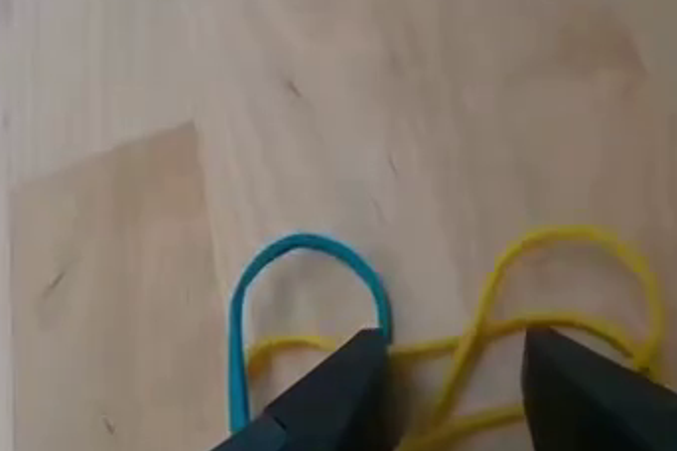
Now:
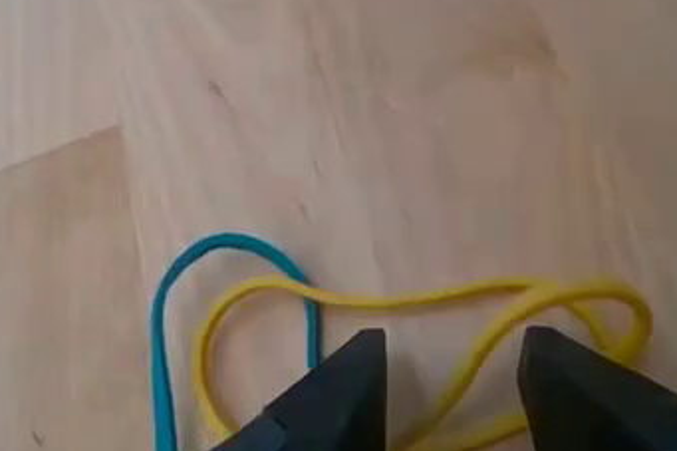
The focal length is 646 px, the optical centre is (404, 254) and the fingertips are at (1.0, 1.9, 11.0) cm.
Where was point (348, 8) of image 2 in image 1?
[426, 7]
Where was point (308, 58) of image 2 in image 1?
[386, 58]
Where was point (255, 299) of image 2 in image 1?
[332, 301]
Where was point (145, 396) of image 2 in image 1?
[221, 394]
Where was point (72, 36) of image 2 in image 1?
[147, 32]
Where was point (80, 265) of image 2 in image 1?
[155, 259]
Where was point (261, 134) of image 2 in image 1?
[337, 132]
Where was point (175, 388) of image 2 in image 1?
[251, 387]
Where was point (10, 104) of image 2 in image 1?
[86, 97]
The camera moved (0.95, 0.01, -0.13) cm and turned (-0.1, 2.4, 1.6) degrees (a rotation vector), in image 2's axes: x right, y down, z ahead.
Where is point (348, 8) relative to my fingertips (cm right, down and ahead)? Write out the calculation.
Match in image 1: (426, 7)
Lens distortion: small
With the camera's turn undone = (426, 7) rotated by (0.1, -2.4, -1.6) degrees = (392, 6)
Shift in x = 392 - 348 = 44 px
Pixels from centre = 392 - 404 = -12 px
Depth = (focal length * move right - pixels from centre * move ahead) / shift = (646 * 0.95 - (-12) * (-0.13)) / 44 = (613.7 - 1.56) / 44 = 612.14 / 44 = 13.9 cm
Right of the camera = (x - centre x) * depth / focal length = (348 - 404) * 13.9 / 646 = -1.2 cm
Down from the camera = (y - centre y) * depth / focal length = (8 - 254) * 13.9 / 646 = -5.3 cm
Offset = (right, down, depth) - fingertips = (-1.2, -5.3, 13.9) - (1.0, 1.9, 11.0) = (-2.2, -7.2, 2.9) cm
Between the fingers? no
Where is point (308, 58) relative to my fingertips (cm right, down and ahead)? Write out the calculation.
Match in image 1: (386, 58)
Lens distortion: small
With the camera's turn undone = (386, 58) rotated by (0.1, -2.4, -1.6) degrees = (353, 57)
Shift in x = 353 - 308 = 45 px
Pixels from centre = 353 - 404 = -51 px
Depth = (focal length * move right - pixels from centre * move ahead) / shift = (646 * 0.95 - (-51) * (-0.13)) / 45 = (613.7 - 6.63) / 45 = 607.07 / 45 = 13.5 cm
Right of the camera = (x - centre x) * depth / focal length = (308 - 404) * 13.5 / 646 = -2.0 cm
Down from the camera = (y - centre y) * depth / focal length = (58 - 254) * 13.5 / 646 = -4.1 cm
Offset = (right, down, depth) - fingertips = (-2.0, -4.1, 13.5) - (1.0, 1.9, 11.0) = (-3.0, -6.0, 2.5) cm
Between the fingers? no
